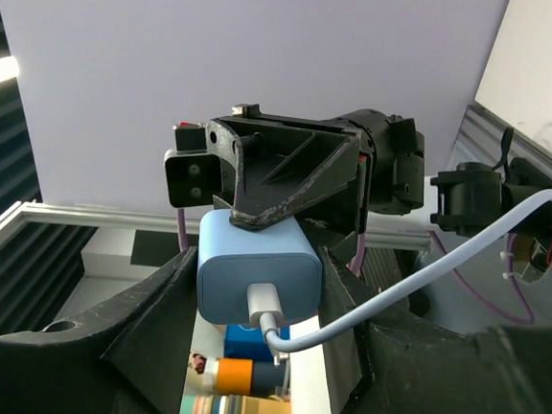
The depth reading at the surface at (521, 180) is 21 in.
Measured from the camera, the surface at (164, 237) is 41 in away.
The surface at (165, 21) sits 26 in from the camera.
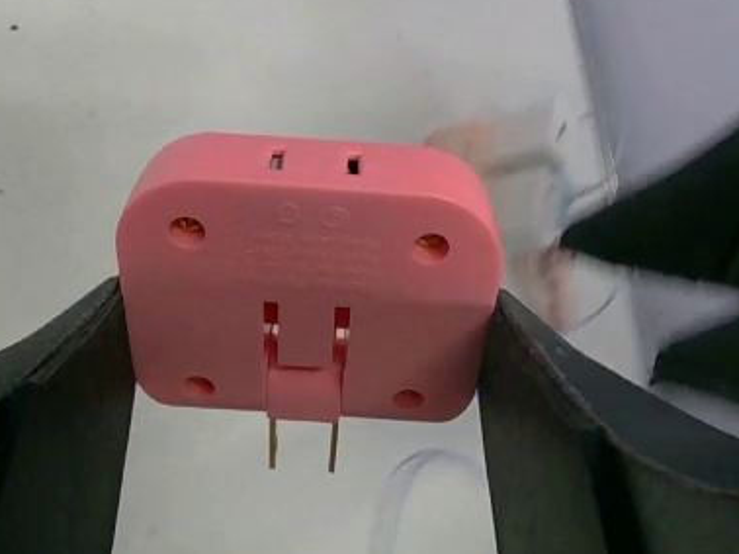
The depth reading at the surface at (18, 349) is 4 in.
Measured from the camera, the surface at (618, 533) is 3 in away.
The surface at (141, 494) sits 15 in from the camera.
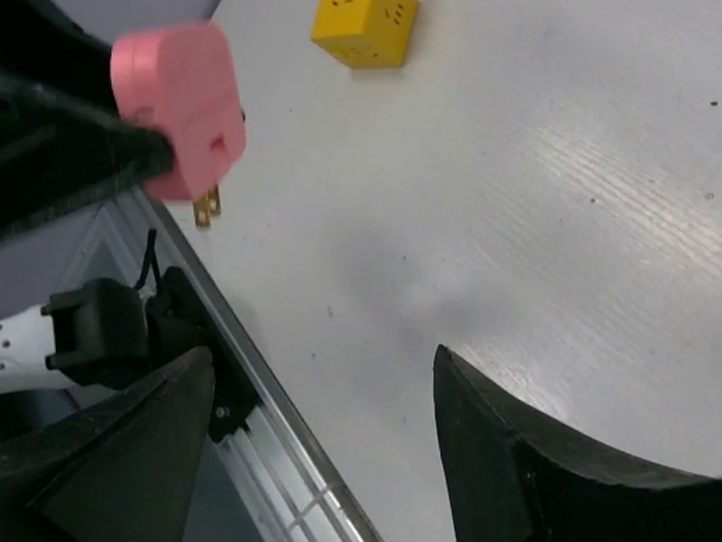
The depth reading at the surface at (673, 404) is 12 in.
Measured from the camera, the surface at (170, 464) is 4 in away.
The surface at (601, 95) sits 14 in from the camera.
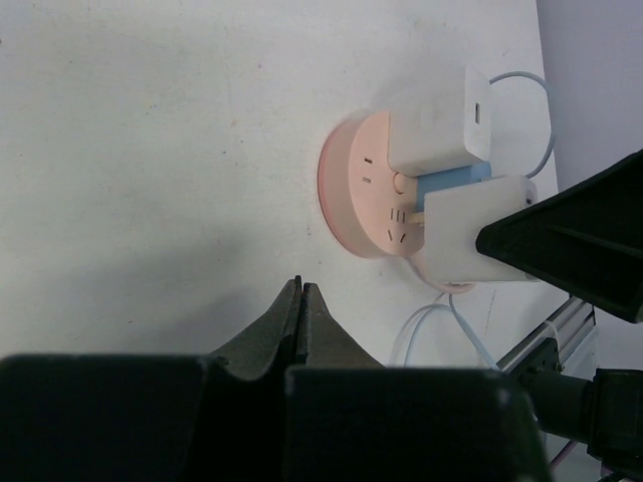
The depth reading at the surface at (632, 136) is 21 in.
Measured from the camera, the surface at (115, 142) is 7 in away.
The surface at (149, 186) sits 7 in from the camera.
